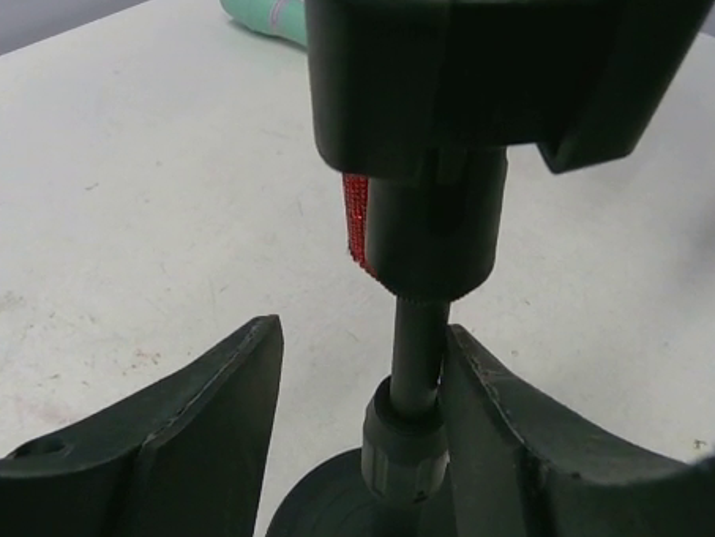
The thin black metal stand pole at (x=415, y=338) is at a depth of 12.9 centimeters.
The distance separating the surface at (x=168, y=507) and the thin black metal stand pole at (x=415, y=338) is roughly 6.6 centimeters.
From the viewpoint, the surface at (x=51, y=416) is farther than the surface at (x=384, y=191) by approximately 21.9 centimeters.
